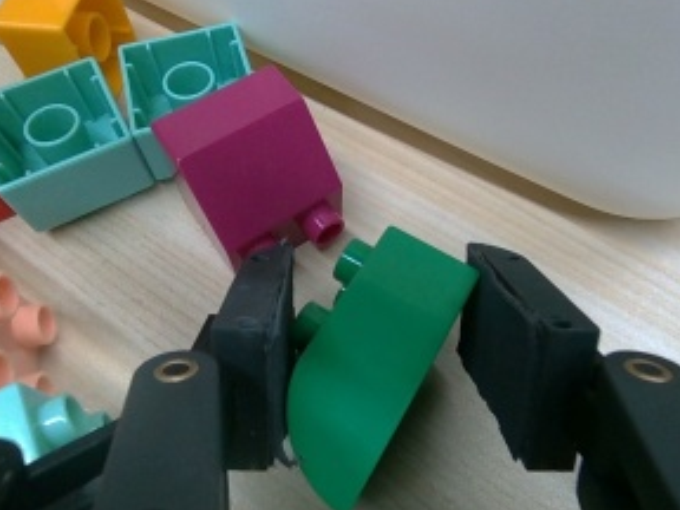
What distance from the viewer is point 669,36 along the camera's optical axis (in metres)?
0.085

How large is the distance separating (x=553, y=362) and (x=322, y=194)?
0.221ft

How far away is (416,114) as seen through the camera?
132mm

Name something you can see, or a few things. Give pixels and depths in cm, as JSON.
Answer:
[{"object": "magenta brick", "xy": [249, 168], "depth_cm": 11.1}, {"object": "green curved brick", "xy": [371, 367], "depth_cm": 7.7}]

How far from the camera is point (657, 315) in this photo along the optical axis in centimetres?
12.4

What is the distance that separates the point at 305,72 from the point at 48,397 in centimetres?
10.2

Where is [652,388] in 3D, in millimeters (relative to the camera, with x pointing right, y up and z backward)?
(37, -16, -61)

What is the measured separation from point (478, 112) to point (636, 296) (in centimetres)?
6.0

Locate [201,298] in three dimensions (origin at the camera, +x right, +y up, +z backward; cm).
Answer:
(-3.3, -1.1, -12.4)

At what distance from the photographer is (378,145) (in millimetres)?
146

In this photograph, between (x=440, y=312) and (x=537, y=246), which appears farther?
(x=537, y=246)

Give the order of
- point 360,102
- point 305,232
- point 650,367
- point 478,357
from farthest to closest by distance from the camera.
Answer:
point 360,102
point 305,232
point 478,357
point 650,367

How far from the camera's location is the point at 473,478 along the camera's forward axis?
0.107 metres

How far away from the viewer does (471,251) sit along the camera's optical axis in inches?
3.65

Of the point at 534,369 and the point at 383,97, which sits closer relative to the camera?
the point at 534,369

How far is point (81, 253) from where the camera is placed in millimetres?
129

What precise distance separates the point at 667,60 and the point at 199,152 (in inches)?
3.47

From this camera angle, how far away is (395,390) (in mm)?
75
